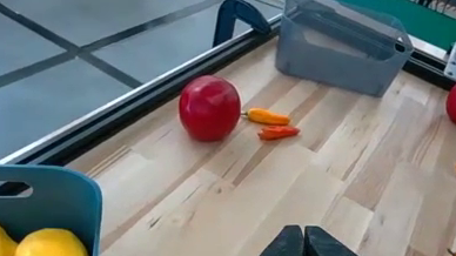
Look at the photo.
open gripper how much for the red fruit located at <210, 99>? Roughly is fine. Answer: The red fruit located at <210, 99>: about 7 cm.
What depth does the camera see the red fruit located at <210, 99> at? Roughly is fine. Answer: Somewhere near 40 cm.
